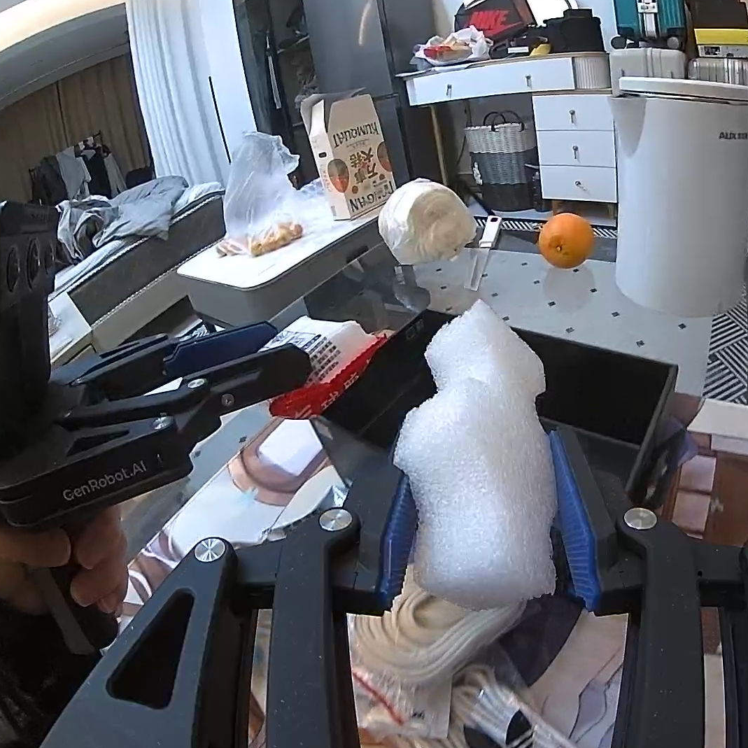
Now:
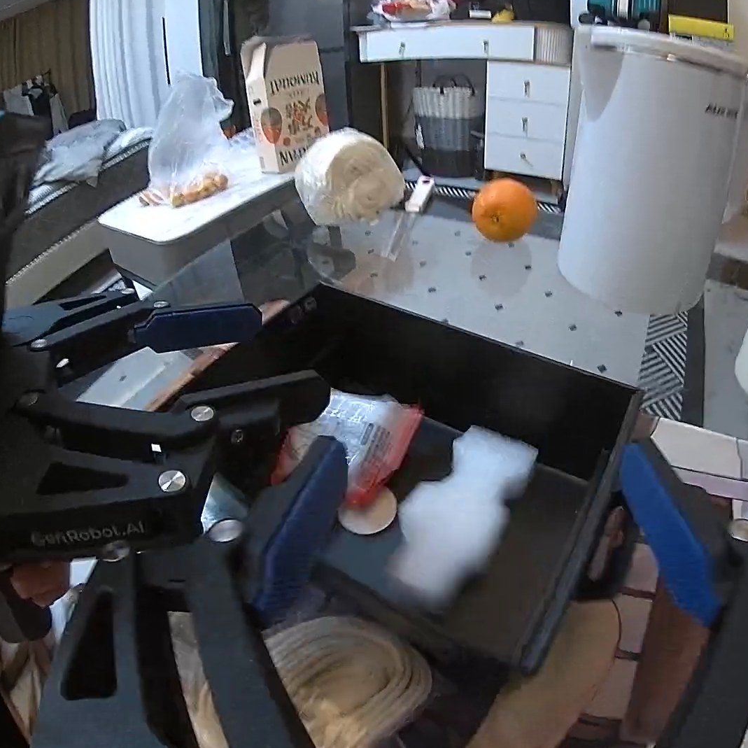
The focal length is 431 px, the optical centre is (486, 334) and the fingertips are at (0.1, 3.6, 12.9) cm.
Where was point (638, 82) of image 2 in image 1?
[661, 120]
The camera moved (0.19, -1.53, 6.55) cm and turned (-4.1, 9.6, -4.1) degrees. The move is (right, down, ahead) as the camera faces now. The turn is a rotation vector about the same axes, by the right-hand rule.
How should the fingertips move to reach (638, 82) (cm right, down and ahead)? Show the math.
Same point in image 1: (661, 120)
Lens distortion: too large to triangulate
Depth by eye ≈ 24.7 cm
Right of the camera ≈ 10.5 cm
Down from the camera ≈ -17.5 cm
Offset = (right, down, depth) - fingertips = (10.5, -17.5, 24.7) - (0.1, 3.6, 12.9) = (10.4, -21.1, 11.8) cm
Between the fingers? no
